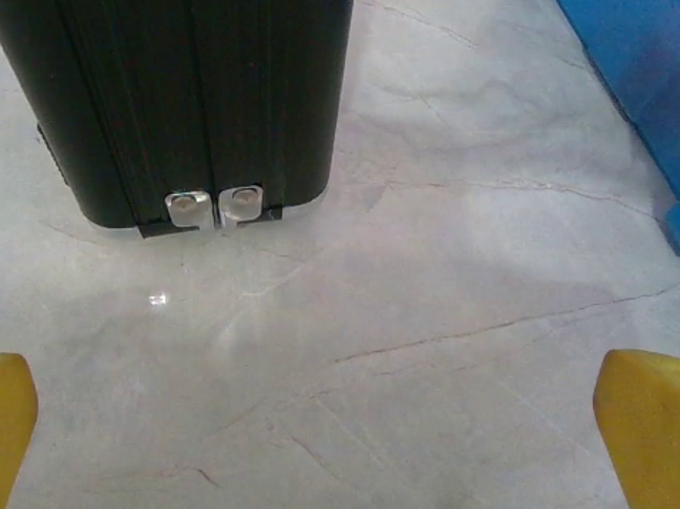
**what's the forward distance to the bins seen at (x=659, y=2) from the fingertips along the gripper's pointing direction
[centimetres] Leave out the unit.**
10.6

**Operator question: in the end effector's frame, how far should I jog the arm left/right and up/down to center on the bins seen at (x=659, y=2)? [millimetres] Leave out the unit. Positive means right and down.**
+106, -45

